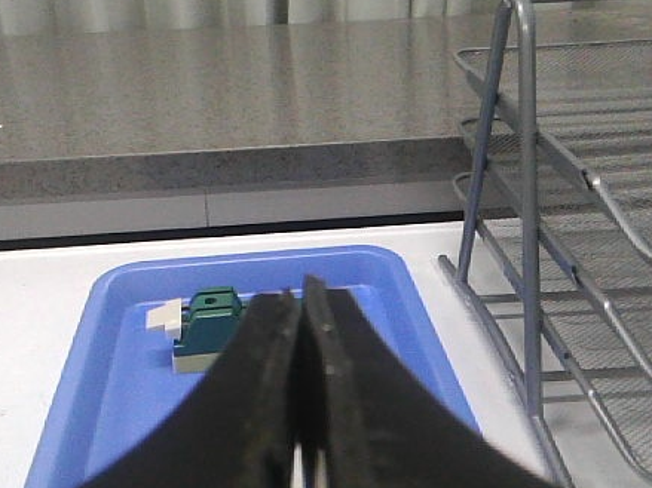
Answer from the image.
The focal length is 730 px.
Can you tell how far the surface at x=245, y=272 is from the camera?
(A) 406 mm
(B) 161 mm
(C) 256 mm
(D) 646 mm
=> (D) 646 mm
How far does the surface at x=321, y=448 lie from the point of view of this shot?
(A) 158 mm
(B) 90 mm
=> (B) 90 mm
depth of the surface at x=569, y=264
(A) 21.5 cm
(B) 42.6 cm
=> (B) 42.6 cm
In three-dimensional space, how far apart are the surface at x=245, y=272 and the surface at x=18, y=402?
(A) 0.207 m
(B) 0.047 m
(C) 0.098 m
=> (A) 0.207 m
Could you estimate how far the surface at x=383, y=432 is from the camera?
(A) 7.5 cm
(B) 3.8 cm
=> (A) 7.5 cm
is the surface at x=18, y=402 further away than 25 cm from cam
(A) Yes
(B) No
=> (A) Yes
